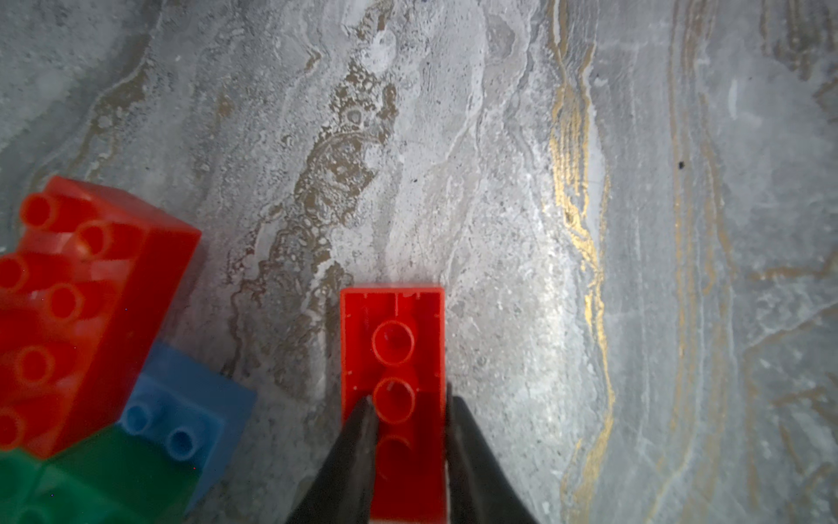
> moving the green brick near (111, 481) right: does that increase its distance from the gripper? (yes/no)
No.
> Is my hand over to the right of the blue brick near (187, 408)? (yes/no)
Yes.
